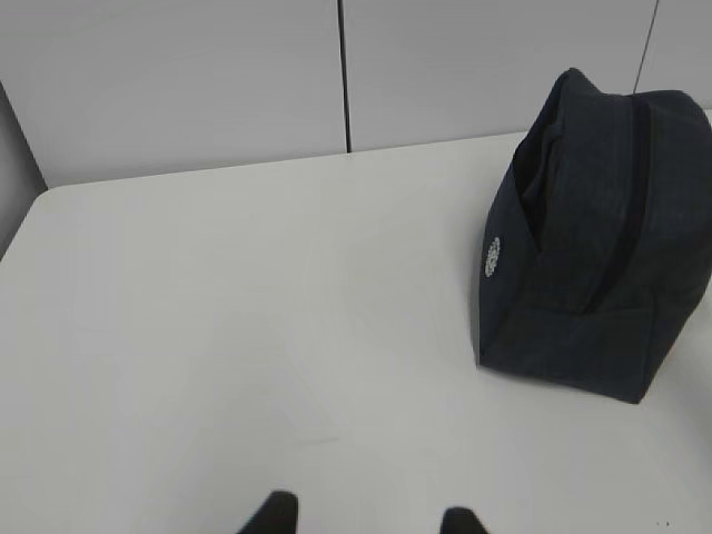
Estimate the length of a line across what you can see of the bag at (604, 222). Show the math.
Physical span ≈ 21.3 cm
Edge pixels: (565, 384), (635, 94)
Apparent span = √((635 − 565)² + (384 − 94)²) = 298 px
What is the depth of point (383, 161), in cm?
69.2
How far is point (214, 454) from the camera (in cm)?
38.8
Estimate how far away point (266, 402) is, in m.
0.421
